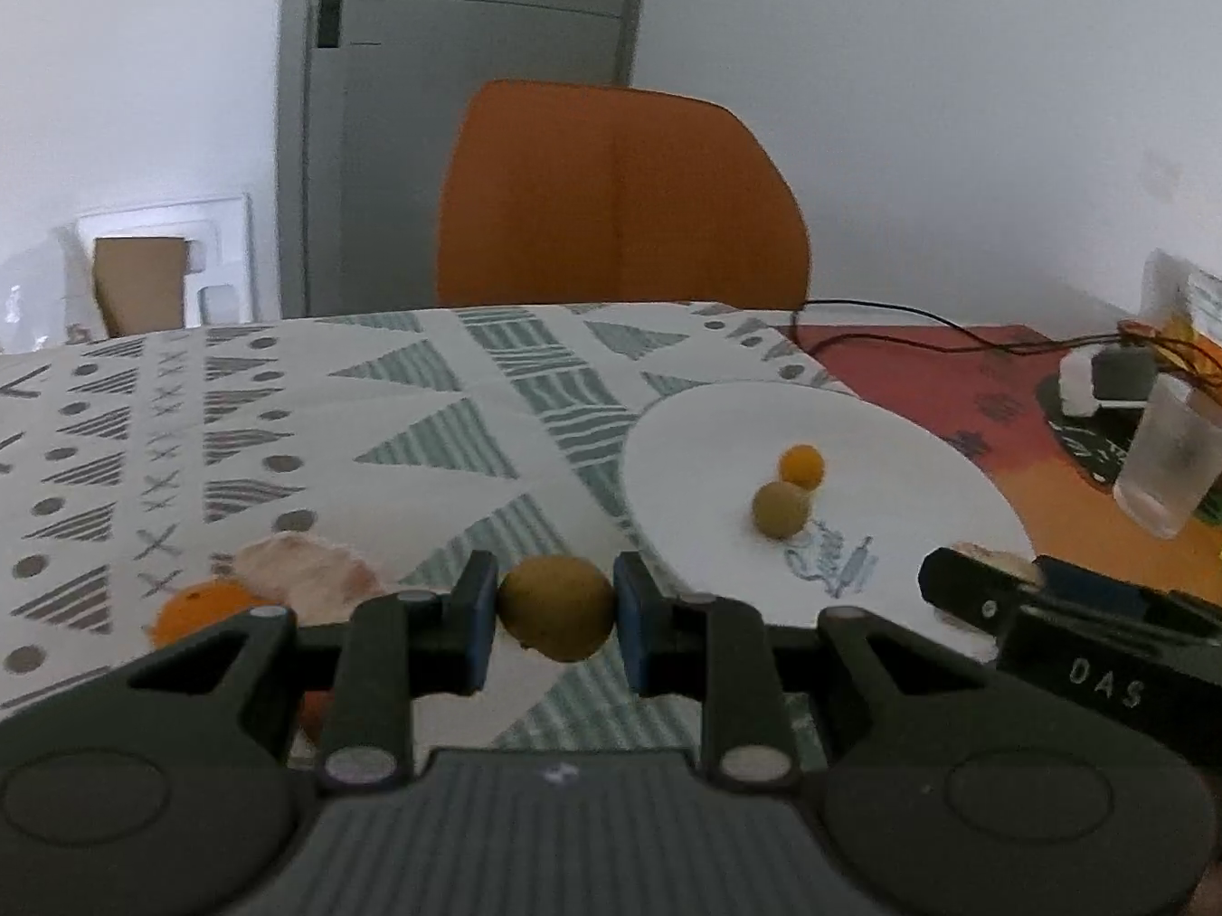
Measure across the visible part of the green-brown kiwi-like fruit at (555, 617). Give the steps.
True size ~ 2.2 cm
Edge pixels: (555, 554), (555, 661)
Apparent size = 661 - 554 = 107 px
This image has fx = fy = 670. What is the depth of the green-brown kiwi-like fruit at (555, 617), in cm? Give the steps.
Distance from the camera = focal length * true size / apparent size = 670 * 2.2 / 107 = 13.8 cm
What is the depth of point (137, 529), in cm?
25.0
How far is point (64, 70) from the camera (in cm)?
109.6
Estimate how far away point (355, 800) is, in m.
0.052
